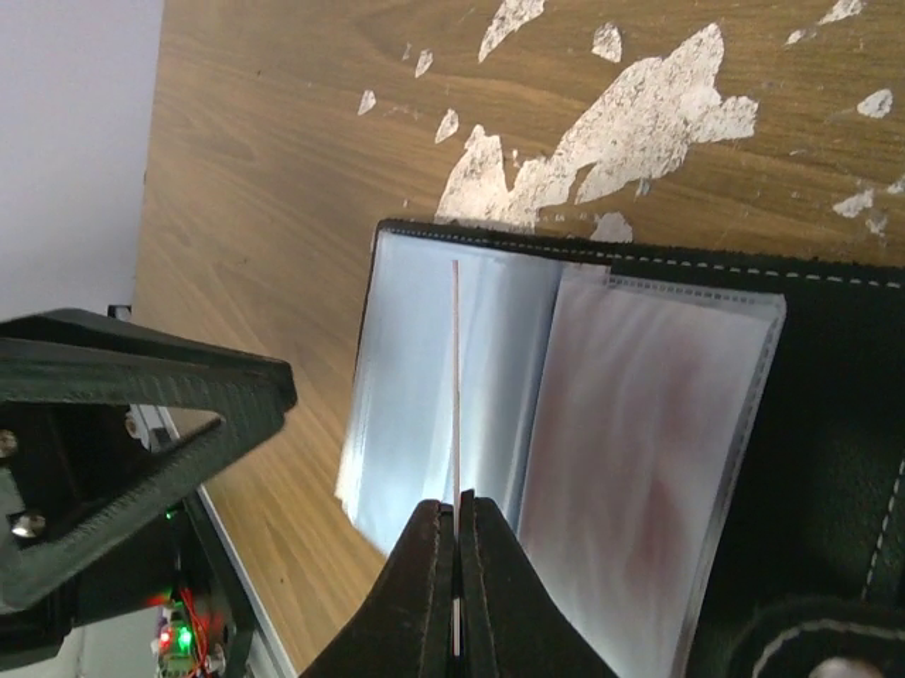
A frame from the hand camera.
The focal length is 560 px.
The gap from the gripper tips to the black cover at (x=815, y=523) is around 6 cm.
